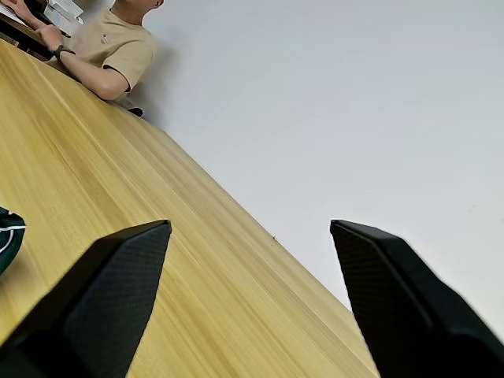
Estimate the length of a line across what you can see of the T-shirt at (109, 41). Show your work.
Physical span: about 27.5 cm
Edges: (84, 25), (148, 66)
Apparent span = sqrt((148 - 84)^2 + (66 - 25)^2) = 76 px
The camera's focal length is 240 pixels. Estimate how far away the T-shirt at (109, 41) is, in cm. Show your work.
Distance = focal length * physical span / apparent span = 240 * 27.5 / 76 = 86.8 cm
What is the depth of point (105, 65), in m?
0.79
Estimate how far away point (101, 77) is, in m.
0.75
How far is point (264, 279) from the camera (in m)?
0.47
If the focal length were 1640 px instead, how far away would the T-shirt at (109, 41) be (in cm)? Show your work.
Distance = focal length * physical span / apparent span = 1640 * 27.5 / 76 = 593.4 cm
